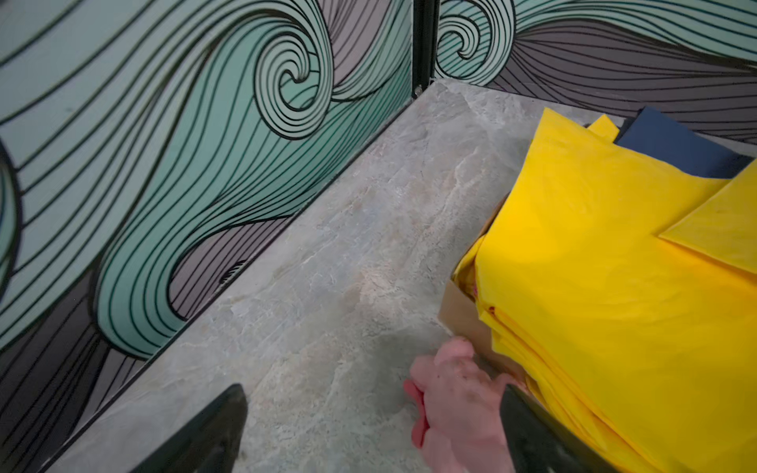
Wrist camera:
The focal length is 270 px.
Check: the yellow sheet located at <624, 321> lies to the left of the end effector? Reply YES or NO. NO
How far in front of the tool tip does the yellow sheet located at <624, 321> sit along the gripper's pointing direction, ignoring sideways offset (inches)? It's 2.2in.
